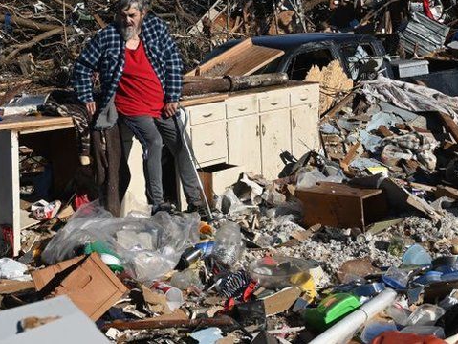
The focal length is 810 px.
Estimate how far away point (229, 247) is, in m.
5.90
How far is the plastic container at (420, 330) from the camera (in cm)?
420.3
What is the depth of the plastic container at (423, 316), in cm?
446.1
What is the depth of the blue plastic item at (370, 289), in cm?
490.6
